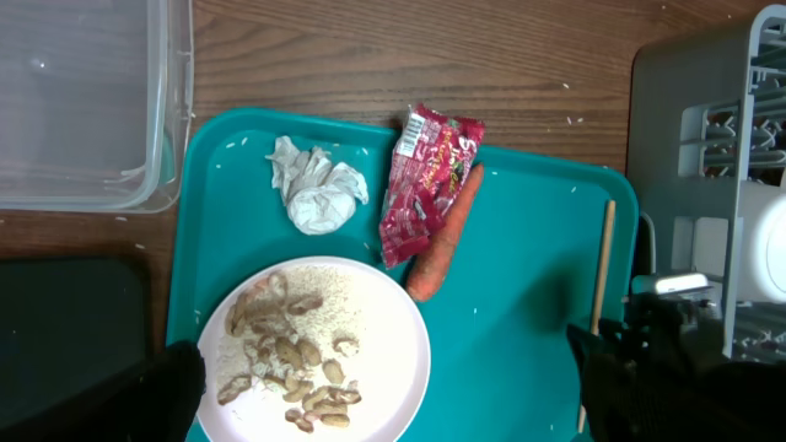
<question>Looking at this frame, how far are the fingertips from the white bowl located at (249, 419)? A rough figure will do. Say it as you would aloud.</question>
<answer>Twenty-eight centimetres</answer>
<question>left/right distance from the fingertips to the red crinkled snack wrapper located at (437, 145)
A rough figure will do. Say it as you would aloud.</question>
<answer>Right four centimetres</answer>
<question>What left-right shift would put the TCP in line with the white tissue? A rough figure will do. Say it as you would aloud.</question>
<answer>Left five centimetres</answer>
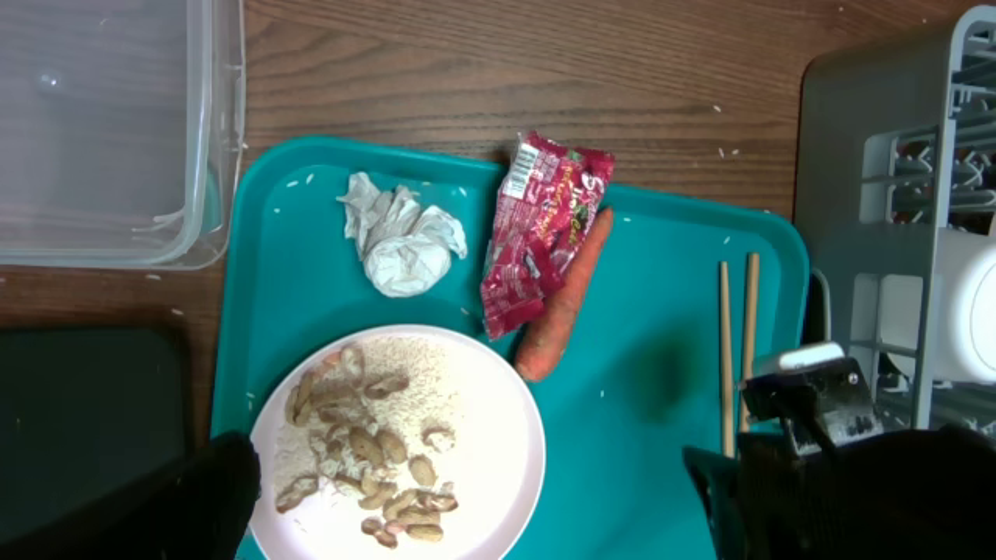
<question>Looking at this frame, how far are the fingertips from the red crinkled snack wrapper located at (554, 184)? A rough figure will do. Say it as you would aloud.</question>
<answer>Twenty-four centimetres</answer>
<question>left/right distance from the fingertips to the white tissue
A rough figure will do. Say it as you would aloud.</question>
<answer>Left five centimetres</answer>
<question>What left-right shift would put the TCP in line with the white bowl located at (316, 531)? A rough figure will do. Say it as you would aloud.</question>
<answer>Left eleven centimetres</answer>
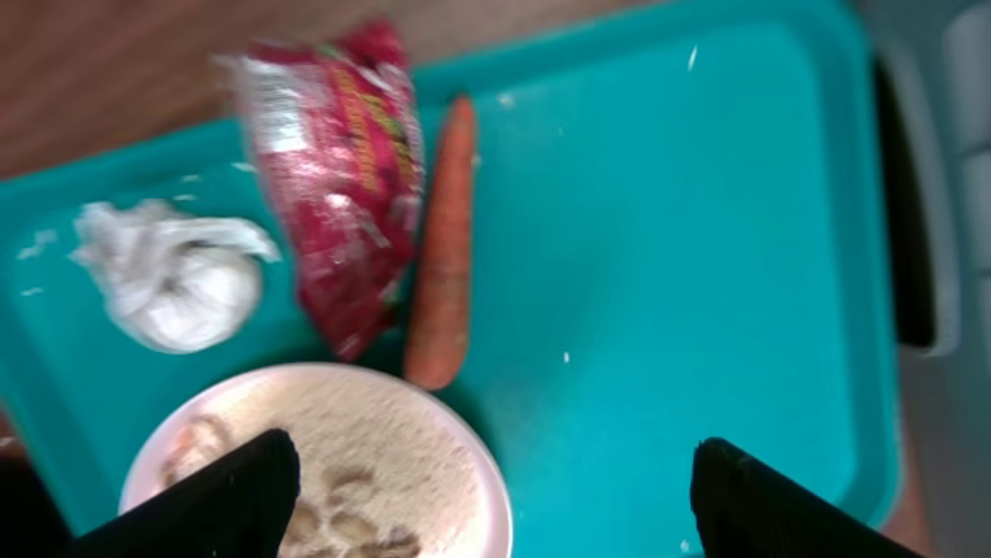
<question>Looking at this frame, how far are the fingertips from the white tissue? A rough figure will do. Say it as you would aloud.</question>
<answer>Nineteen centimetres</answer>
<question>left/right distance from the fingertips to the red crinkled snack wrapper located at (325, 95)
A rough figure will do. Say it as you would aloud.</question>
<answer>Left seven centimetres</answer>
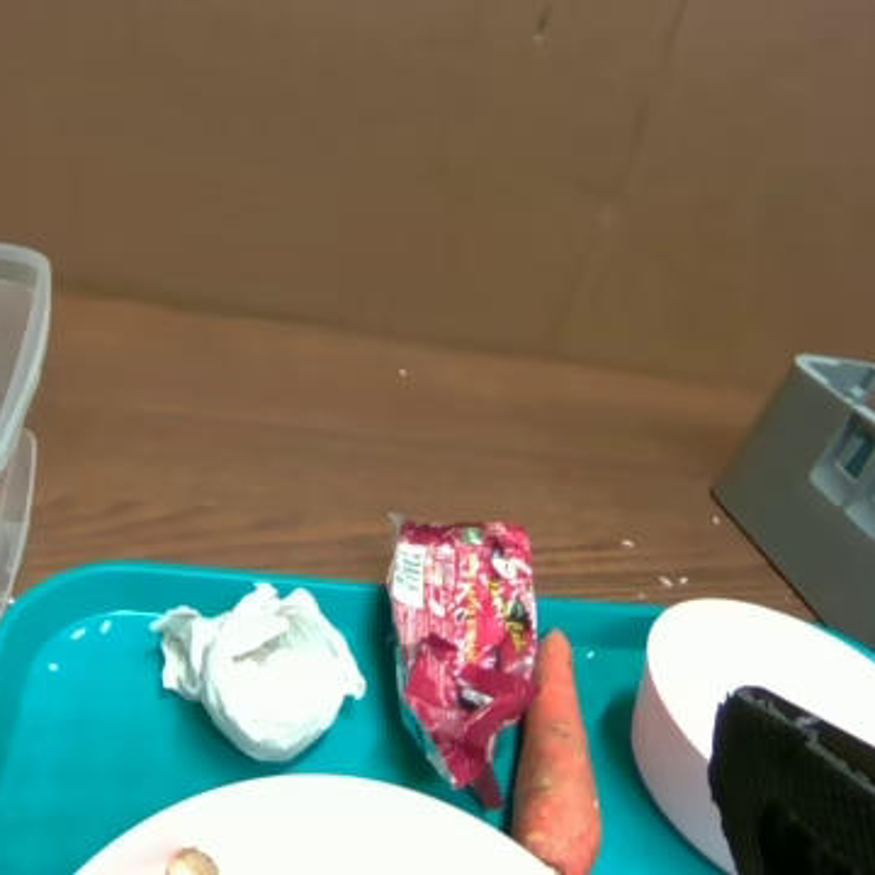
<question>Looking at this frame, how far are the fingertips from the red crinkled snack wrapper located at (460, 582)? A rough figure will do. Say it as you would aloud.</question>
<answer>Twenty-six centimetres</answer>
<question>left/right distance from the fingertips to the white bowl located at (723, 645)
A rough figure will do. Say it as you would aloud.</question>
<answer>Right seventeen centimetres</answer>
